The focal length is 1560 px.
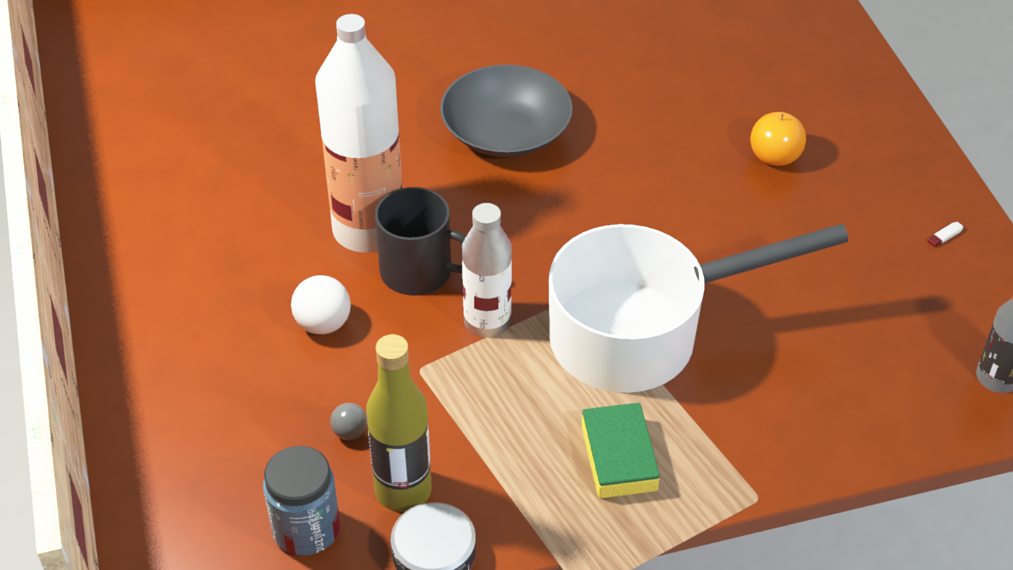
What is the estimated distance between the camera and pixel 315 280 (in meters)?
1.754

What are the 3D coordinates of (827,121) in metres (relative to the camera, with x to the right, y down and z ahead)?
(0.418, -0.212, 2.034)

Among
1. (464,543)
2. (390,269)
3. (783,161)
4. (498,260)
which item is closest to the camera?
(464,543)

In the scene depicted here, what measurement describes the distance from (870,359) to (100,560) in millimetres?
865

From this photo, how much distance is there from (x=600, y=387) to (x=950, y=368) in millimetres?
395

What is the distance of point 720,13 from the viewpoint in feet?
7.171

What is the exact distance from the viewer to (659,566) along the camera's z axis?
2.599 metres

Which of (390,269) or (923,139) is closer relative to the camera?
(390,269)

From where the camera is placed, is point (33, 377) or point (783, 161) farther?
point (783, 161)

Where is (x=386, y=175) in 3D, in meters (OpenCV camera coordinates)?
(-0.138, -0.126, 1.794)

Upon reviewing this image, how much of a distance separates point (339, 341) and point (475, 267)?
7.65 inches

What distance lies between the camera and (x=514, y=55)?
212.3 cm

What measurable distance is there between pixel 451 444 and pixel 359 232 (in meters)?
0.308

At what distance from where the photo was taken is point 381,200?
5.903ft

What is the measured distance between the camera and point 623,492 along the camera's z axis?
163.2 centimetres

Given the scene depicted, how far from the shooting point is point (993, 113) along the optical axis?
3.365 meters

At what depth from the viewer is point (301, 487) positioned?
4.988 feet
